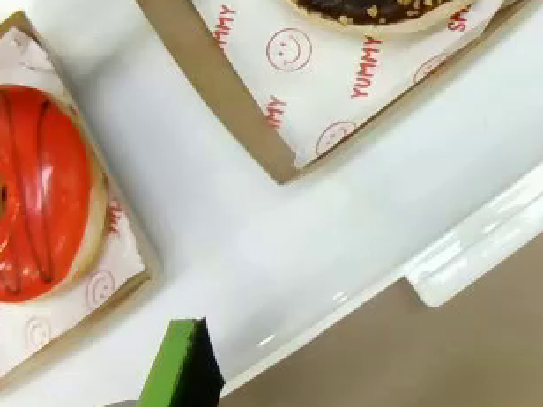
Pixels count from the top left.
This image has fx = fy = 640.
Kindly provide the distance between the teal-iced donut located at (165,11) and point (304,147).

I don't see a teal-iced donut.

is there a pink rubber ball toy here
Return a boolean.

false

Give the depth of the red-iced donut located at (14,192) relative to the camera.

Around 9.5 inches.

